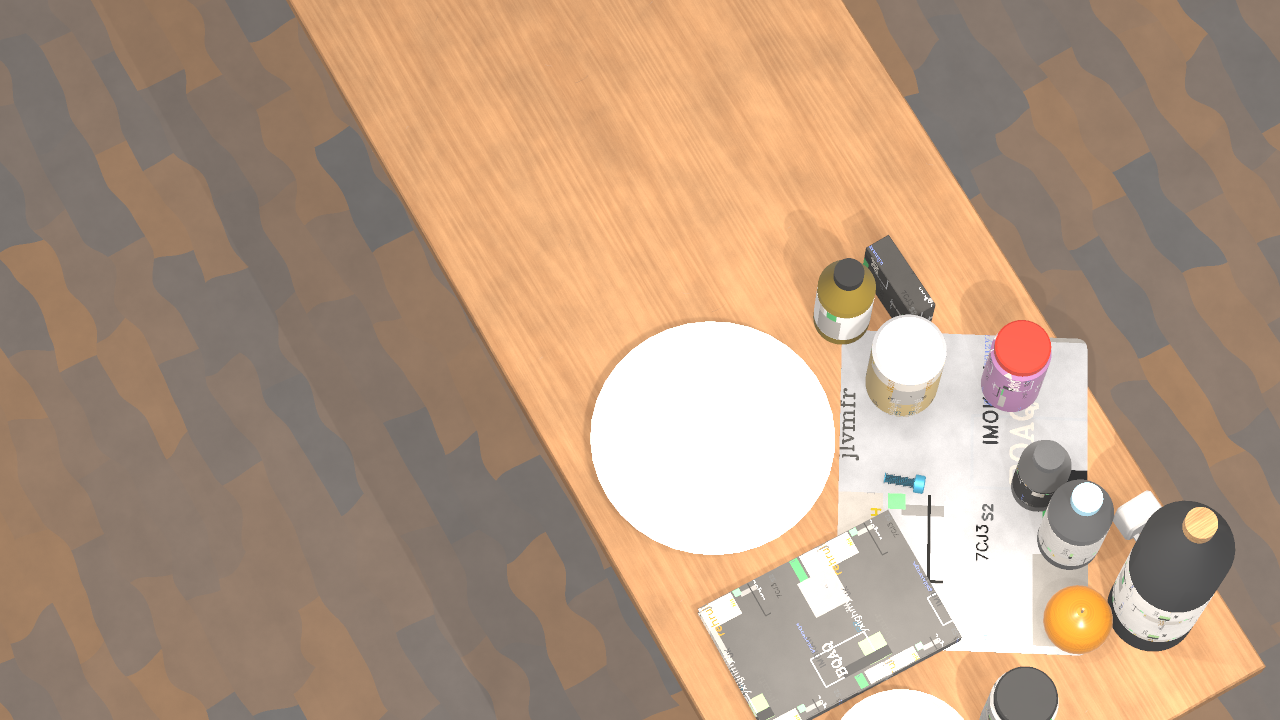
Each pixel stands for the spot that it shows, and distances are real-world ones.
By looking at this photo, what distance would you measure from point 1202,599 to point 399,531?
127.6 centimetres

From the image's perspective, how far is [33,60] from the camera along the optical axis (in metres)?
4.233

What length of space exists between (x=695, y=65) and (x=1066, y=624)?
2.361 feet

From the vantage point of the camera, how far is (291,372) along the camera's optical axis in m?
4.095

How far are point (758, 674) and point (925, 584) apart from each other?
190 mm

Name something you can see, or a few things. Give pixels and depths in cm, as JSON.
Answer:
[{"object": "bottle", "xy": [1171, 575], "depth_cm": 300.4}, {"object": "can", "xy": [905, 365], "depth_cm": 321.3}]

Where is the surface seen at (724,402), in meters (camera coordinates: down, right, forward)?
(0.043, 0.086, 3.313)

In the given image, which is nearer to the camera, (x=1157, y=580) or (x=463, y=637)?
(x=1157, y=580)

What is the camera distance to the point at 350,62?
11.283ft

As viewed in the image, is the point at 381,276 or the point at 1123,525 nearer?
the point at 1123,525

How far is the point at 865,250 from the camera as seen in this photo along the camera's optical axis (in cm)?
329.9

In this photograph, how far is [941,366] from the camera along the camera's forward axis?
3.216 metres

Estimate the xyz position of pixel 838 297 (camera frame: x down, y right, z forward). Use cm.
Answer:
(-6.2, 19.7, 323.7)

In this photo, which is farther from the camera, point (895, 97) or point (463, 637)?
point (463, 637)

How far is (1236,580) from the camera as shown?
4006 mm

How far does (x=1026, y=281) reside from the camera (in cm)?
413.3

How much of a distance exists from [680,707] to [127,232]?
0.936 meters

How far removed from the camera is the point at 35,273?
4.138 metres
